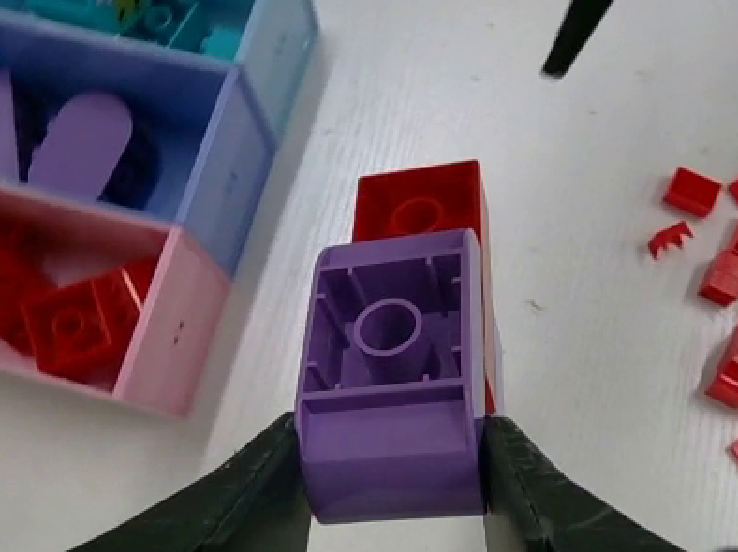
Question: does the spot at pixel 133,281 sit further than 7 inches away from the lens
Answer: Yes

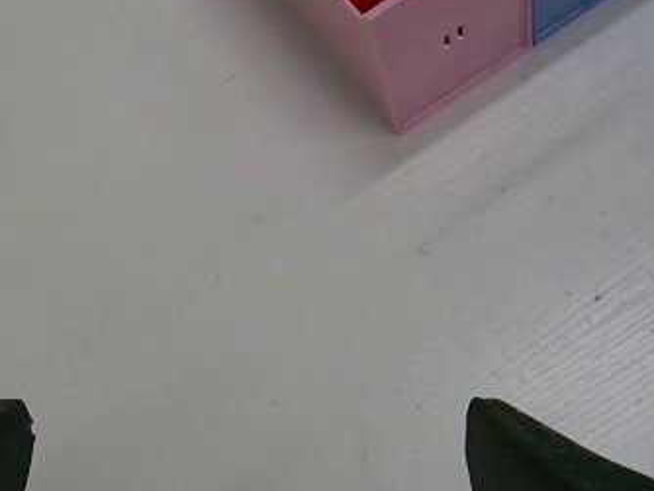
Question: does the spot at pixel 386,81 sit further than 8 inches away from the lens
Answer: Yes

